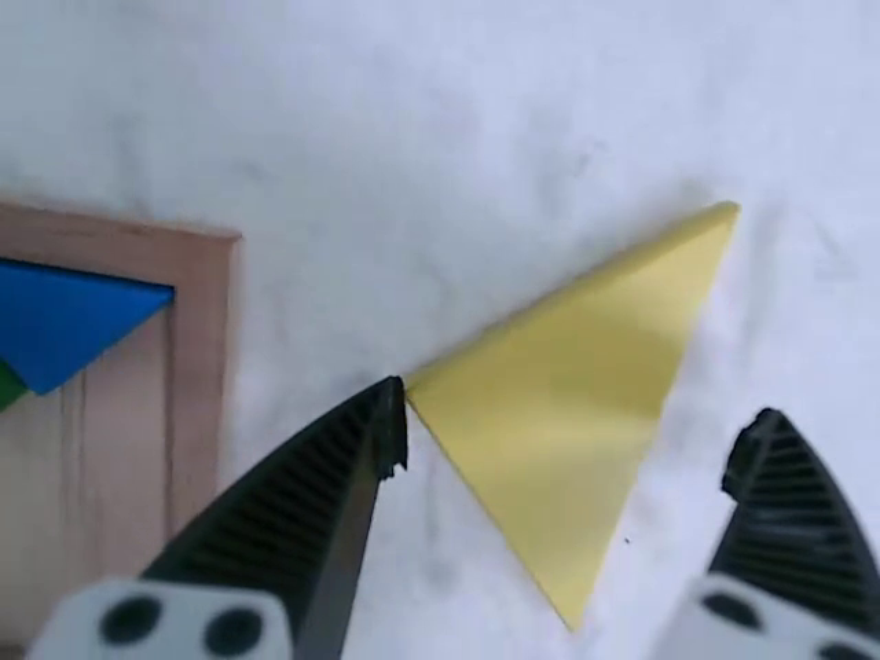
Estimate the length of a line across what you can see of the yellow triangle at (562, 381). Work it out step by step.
Actual size ≈ 4.3 cm
Edges: (463, 343), (658, 419)
Size in pixels = sqrt((658 - 463)^2 + (419 - 343)^2) = 209 px
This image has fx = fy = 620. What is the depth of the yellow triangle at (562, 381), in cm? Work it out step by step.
Distance from the camera = focal length * actual size / size in pixels = 620 * 4.3 / 209 = 12.8 cm
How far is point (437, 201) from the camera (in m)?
0.12
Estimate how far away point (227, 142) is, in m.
0.12
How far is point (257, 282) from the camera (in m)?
0.12
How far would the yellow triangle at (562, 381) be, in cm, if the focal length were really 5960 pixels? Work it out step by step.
Distance from the camera = focal length * actual size / size in pixels = 5960 * 4.3 / 209 = 122.6 cm
